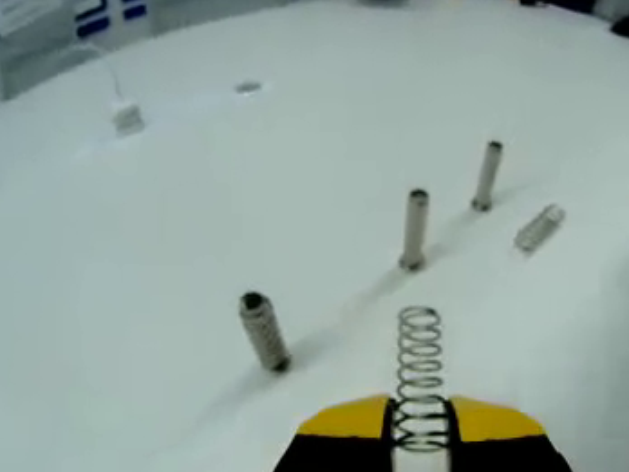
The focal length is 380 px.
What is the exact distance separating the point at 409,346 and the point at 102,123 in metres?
0.498

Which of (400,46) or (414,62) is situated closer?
(414,62)

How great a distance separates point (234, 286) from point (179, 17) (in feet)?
3.067

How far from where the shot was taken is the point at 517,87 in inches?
18.38

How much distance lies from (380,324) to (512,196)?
169 millimetres

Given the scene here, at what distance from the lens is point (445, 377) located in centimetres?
18.7

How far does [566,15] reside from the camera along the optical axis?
108.9 cm

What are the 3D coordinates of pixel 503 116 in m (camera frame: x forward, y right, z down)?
(0.396, 0.217, -0.142)

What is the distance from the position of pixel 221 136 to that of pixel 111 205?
14.0cm

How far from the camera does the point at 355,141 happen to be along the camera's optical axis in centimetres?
36.8

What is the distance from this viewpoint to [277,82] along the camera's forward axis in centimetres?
50.2

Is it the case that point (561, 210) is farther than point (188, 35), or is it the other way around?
point (188, 35)

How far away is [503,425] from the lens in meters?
0.077

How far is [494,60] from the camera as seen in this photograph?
55.6 centimetres

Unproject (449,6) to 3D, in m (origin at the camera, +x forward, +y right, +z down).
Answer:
(0.976, 0.377, -0.711)

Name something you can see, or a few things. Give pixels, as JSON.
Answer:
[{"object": "spring", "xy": [420, 351]}]

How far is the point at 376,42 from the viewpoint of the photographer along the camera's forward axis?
2.071 ft

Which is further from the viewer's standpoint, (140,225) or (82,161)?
(82,161)
